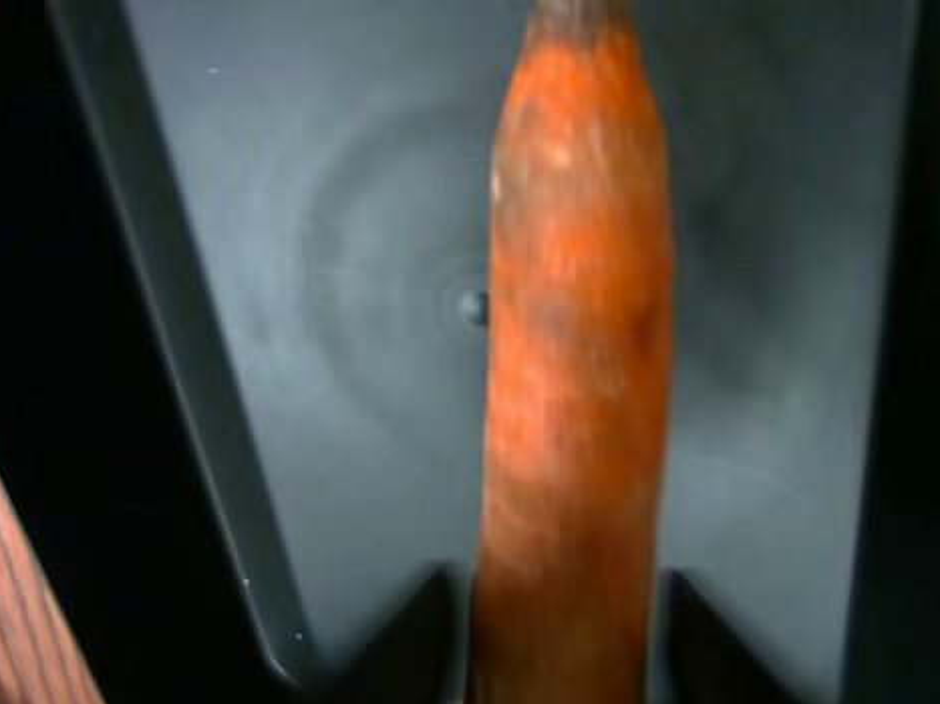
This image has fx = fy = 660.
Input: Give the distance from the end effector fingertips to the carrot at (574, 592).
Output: Around 2.2 cm to the carrot at (574, 592).
